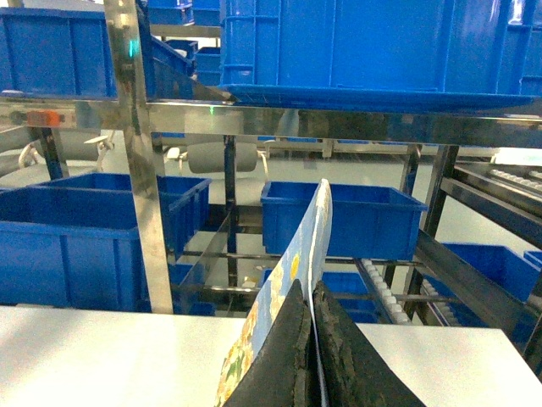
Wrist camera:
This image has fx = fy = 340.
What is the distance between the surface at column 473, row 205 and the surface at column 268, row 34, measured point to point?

about 82.6 centimeters

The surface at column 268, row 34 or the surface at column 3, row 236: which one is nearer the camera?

the surface at column 268, row 34

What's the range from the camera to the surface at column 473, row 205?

about 96.8 centimeters

